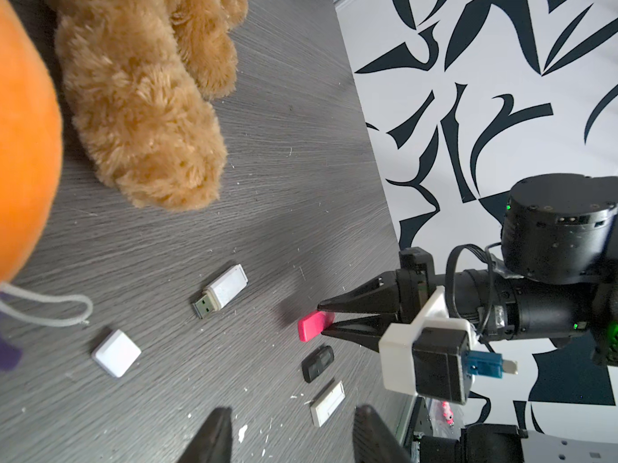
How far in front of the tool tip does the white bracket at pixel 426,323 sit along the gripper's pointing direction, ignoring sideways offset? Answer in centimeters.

8.8 cm ahead.

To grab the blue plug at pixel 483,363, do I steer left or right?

Right, I think.

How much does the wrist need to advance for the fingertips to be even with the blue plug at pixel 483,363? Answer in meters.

Close to 0.059 m.

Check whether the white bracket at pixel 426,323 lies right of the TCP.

yes

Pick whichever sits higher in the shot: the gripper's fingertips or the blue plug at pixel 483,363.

In the shot, the blue plug at pixel 483,363 appears higher than the gripper's fingertips.

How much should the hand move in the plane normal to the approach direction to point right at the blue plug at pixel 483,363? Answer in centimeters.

The in-plane displacement from the gripper axis to the blue plug at pixel 483,363 amounts to 10.8 cm to the right and 3.5 cm down.

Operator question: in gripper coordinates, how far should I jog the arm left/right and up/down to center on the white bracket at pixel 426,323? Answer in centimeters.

Move the gripper 8.7 cm to the right and 3.2 cm down.

